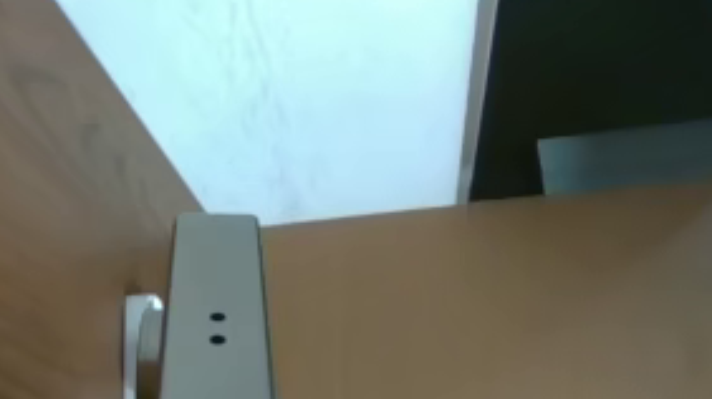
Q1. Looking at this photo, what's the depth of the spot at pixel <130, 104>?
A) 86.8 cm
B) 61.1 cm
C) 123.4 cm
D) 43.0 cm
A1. A

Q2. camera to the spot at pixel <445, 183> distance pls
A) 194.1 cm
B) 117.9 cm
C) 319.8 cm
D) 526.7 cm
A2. B

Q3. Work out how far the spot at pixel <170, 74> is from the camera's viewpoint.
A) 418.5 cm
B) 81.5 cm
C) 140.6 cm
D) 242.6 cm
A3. B

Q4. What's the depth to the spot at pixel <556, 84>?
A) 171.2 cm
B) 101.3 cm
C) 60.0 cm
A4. B

